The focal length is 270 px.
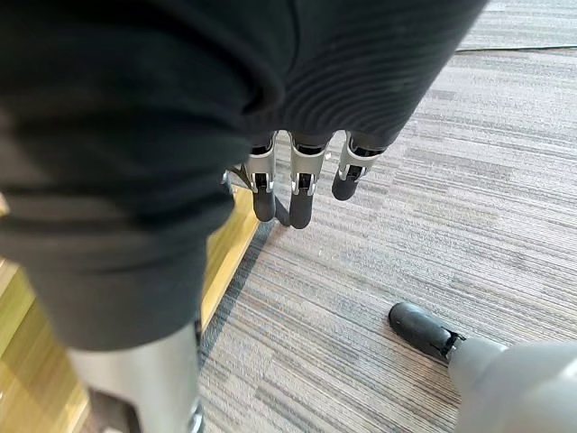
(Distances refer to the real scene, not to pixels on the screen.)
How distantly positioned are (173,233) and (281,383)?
1.953 ft

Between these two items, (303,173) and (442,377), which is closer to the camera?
(303,173)

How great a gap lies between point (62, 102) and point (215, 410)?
0.689m

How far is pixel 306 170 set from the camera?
0.139 meters

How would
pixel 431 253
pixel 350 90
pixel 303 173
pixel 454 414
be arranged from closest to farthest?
pixel 350 90
pixel 303 173
pixel 454 414
pixel 431 253

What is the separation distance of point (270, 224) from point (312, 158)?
1.843 feet

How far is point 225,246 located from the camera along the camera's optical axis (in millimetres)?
576

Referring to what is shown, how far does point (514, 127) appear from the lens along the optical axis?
56.5cm

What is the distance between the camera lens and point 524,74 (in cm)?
59.6

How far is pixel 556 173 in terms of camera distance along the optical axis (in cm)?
51.1

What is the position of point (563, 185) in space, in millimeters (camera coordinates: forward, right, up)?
(500, 528, 80)

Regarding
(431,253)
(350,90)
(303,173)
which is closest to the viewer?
(350,90)

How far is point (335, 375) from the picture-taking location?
0.526 meters

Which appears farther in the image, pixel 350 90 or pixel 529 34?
pixel 529 34

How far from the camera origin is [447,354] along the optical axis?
451 millimetres

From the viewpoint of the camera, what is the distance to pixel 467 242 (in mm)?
524

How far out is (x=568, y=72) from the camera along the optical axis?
0.564 metres

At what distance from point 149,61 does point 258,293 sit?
2.057 ft

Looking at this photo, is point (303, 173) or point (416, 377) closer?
point (303, 173)

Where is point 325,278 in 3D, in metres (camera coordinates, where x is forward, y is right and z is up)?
(0.595, 0.096, -0.110)

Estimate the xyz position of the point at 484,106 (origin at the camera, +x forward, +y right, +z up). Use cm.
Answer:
(60.1, 45.1, 27.0)

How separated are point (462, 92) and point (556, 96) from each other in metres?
0.179

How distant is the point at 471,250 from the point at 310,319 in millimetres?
340
